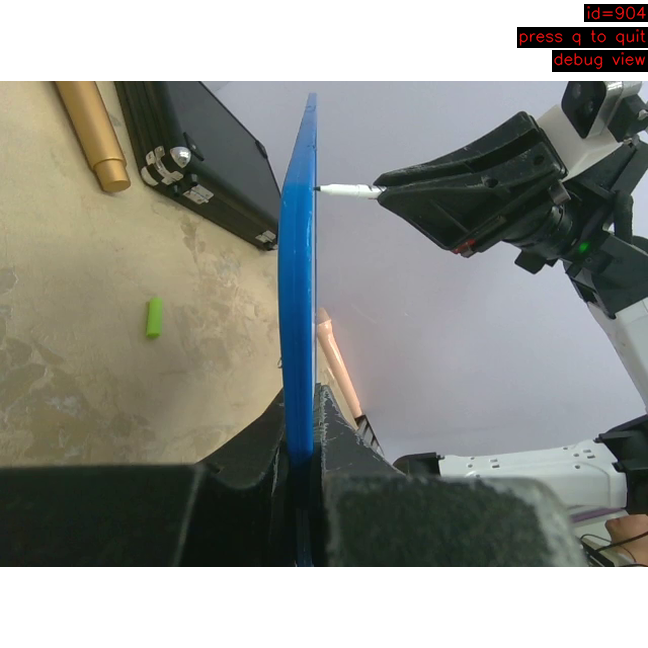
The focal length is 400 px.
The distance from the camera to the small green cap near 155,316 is 14.2 inches.
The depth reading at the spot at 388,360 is 31.1 inches.
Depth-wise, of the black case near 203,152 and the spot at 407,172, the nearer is the spot at 407,172.
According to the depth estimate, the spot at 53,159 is 13.1 inches from the camera.
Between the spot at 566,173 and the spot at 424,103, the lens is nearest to the spot at 566,173.
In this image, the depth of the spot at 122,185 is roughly 14.8 inches.
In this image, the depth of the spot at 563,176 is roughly 11.0 inches.
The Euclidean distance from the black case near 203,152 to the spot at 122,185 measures 4.9 inches.
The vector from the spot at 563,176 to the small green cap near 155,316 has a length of 13.8 inches.
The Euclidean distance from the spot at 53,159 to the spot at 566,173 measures 16.1 inches.
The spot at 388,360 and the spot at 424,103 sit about 19.1 inches from each other.
